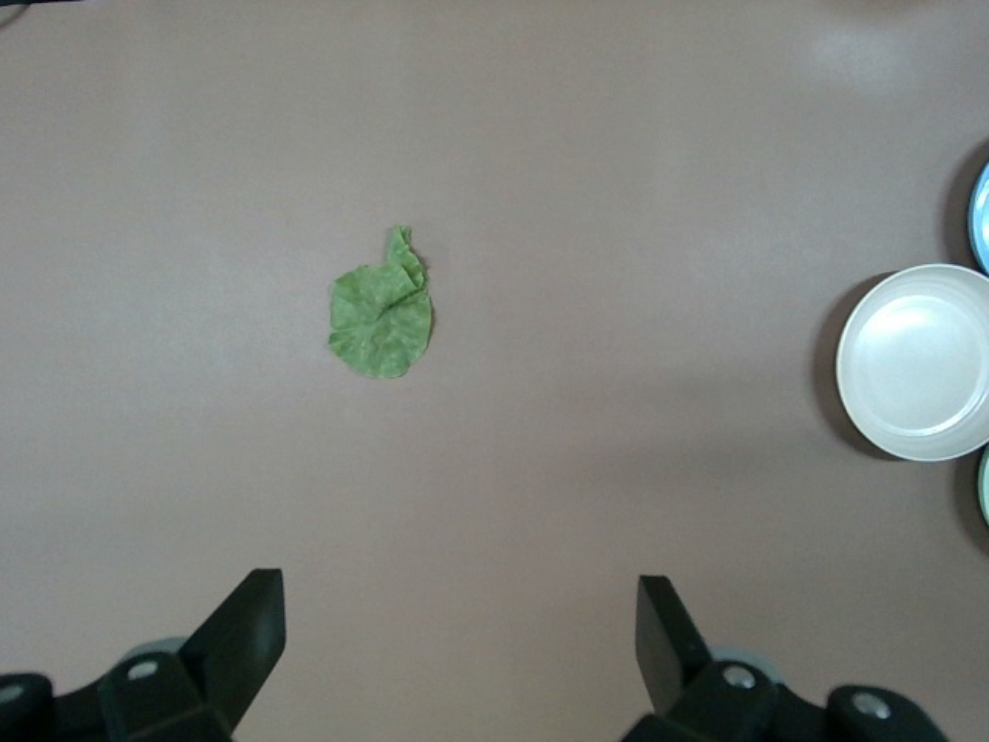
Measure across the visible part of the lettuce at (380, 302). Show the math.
Real span ~ 9.8 cm
Edge pixels: (331, 302), (430, 302)
Apparent span = 430 - 331 = 99 px
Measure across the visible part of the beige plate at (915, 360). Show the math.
Real span ~ 19.3 cm
Edge pixels: (911, 268), (911, 459)
Apparent span = 459 - 268 = 191 px
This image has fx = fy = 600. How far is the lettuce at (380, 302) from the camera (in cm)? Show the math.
Depth = focal length * real span / apparent span = 600 * 9.8 / 99 = 59.4 cm
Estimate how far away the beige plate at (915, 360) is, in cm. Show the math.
Depth = focal length * real span / apparent span = 600 * 19.3 / 191 = 60.6 cm
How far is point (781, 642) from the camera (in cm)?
63.5
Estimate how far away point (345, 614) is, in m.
0.625
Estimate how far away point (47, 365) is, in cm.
60.0
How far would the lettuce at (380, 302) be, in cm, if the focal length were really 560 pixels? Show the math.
Depth = focal length * real span / apparent span = 560 * 9.8 / 99 = 55.4 cm
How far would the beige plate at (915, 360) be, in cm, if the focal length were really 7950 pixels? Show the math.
Depth = focal length * real span / apparent span = 7950 * 19.3 / 191 = 803.3 cm
